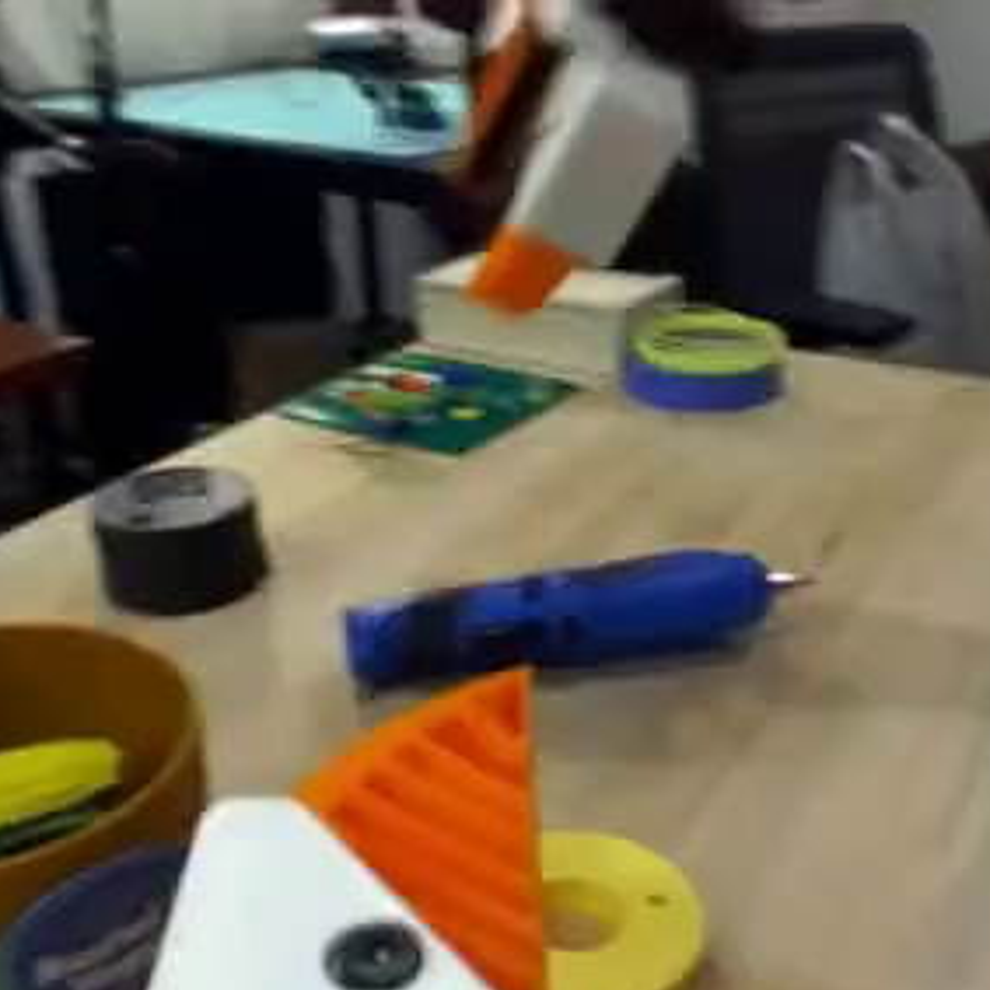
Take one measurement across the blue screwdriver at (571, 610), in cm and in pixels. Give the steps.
Physical size ≈ 4.7 cm
Edge pixels: (565, 568), (579, 668)
Size in the image = √((579 − 565)² + (668 − 568)²) = 101 px
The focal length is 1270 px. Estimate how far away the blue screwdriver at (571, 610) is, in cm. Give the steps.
Depth = focal length × physical size / size in the image = 1270 × 4.7 / 101 = 59.1 cm
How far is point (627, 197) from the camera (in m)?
0.434
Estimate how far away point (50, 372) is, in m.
1.412
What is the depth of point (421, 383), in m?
0.946
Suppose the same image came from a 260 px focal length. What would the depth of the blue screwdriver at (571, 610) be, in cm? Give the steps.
Depth = focal length × physical size / size in the image = 260 × 4.7 / 101 = 12.1 cm
